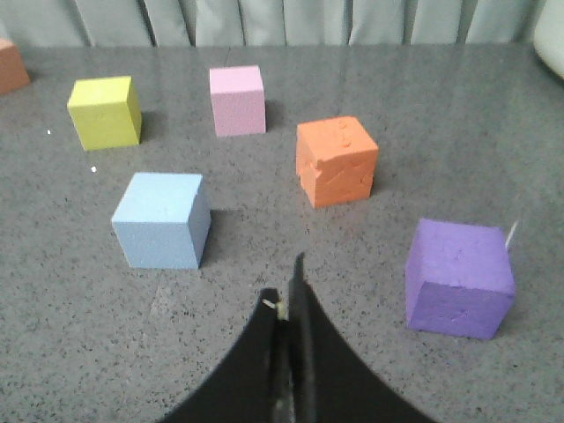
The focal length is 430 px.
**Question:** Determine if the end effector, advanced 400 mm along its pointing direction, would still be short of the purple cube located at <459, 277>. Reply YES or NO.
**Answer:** NO.

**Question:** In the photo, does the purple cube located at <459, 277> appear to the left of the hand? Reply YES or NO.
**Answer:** NO.

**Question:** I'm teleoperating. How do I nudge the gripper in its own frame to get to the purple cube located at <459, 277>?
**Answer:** Right 114 mm, down 76 mm and forward 153 mm.

